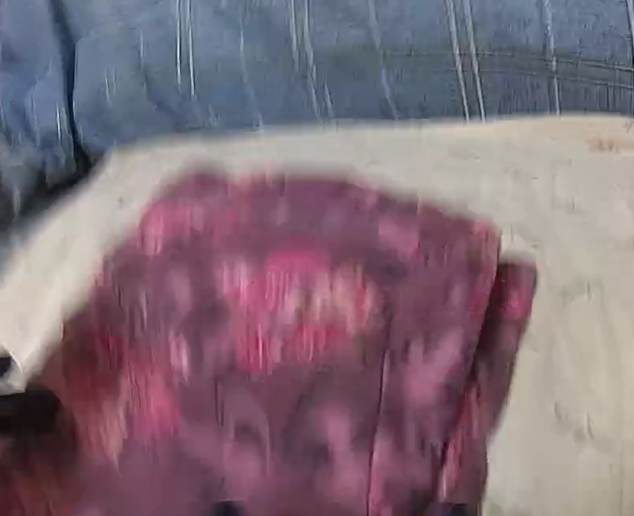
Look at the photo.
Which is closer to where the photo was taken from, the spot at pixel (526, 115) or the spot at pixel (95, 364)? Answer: The spot at pixel (95, 364)
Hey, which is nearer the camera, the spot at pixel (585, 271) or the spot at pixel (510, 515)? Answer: The spot at pixel (510, 515)
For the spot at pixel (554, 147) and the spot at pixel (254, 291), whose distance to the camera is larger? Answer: The spot at pixel (554, 147)
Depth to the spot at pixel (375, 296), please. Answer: Roughly 0.202 meters
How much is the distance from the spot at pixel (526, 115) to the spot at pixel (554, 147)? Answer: Roughly 0.088 meters
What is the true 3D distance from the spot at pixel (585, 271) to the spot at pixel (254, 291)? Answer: Roughly 0.166 meters
